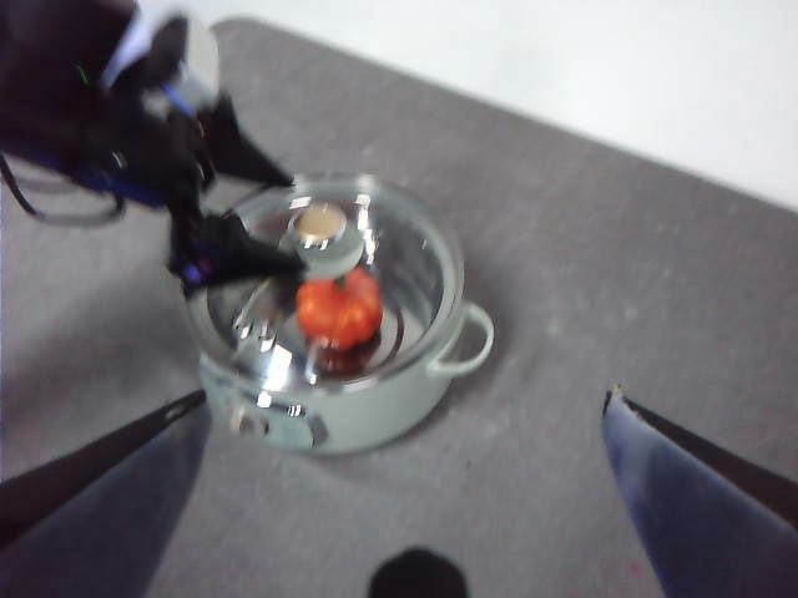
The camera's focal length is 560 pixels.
The vertical direction in the picture that takes the pumpkin at (338, 309) to the pot at (374, 411) is down.
To line up with the pumpkin at (338, 309), the gripper should sidestep left.
Horizontal side of the fingertips where the pot at (374, 411) appears: left
